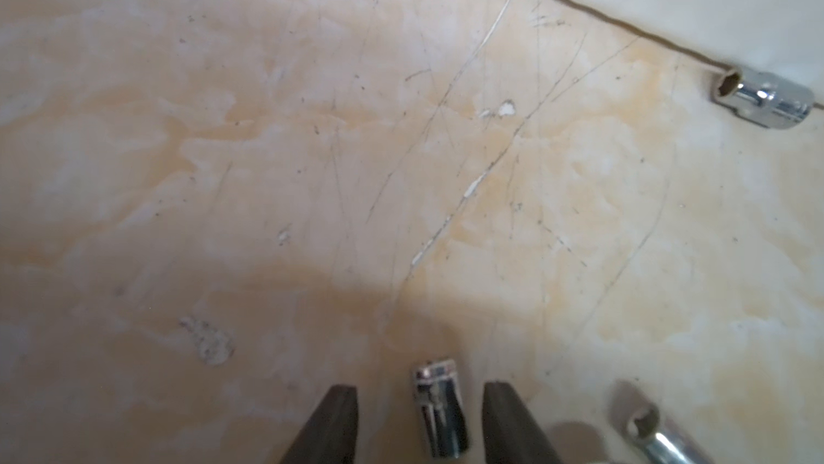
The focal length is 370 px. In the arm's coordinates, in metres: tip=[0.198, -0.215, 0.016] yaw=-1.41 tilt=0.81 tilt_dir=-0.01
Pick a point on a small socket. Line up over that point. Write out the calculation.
Small socket: pixel (440, 416)
Spot straight below the gripper: (414, 399)
Offset right in the image ~ 0.007 m
Offset up in the image ~ -0.004 m
Image right, in the arm's axes = (cos(yaw), sin(yaw)) = (cos(-1.41), sin(-1.41)) = (0.160, -0.987)
Image up, in the arm's axes = (-sin(yaw), cos(yaw)) = (0.987, 0.160)
Move = offset right * image right + offset up * image up = 0.007 * (0.160, -0.987) + (-0.004) * (0.987, 0.160) = (-0.003, -0.008) m
New position = tip + move = (0.198, -0.215) + (-0.003, -0.008) = (0.195, -0.223) m
Distance to move = sqrt((-0.003)**2 + (-0.008)**2) = 0.009 m
Lined up before moving (within 0.02 m)? 0.009 < 0.02, so yes
